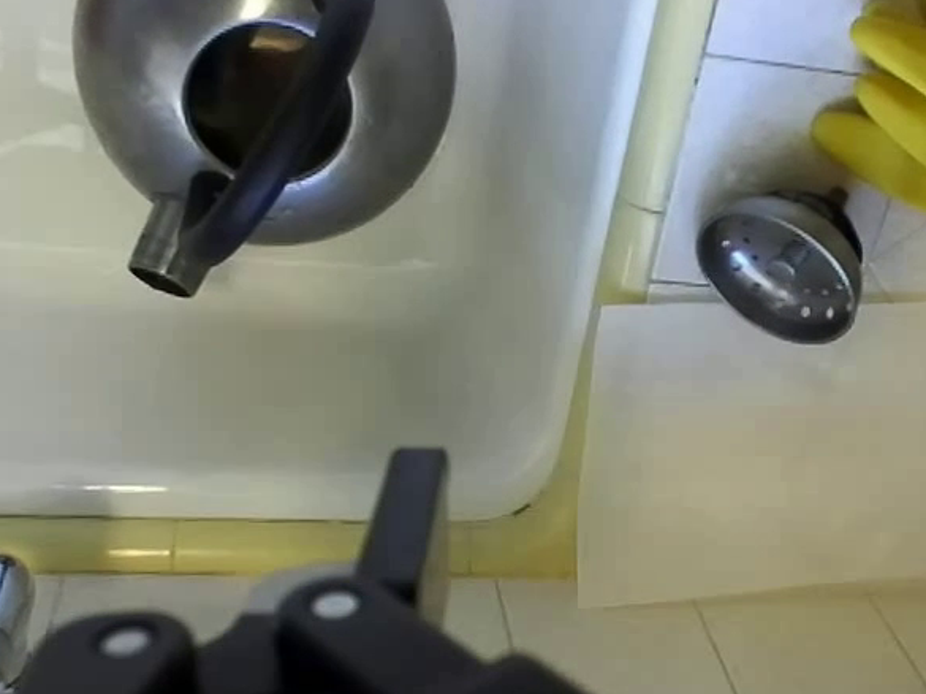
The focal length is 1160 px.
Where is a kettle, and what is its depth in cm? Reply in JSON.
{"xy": [263, 13], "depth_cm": 52.0}
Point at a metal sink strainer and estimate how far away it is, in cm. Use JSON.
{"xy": [776, 243], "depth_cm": 51.8}
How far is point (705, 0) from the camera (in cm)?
49.3
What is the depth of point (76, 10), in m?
0.56
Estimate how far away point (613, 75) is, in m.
0.53
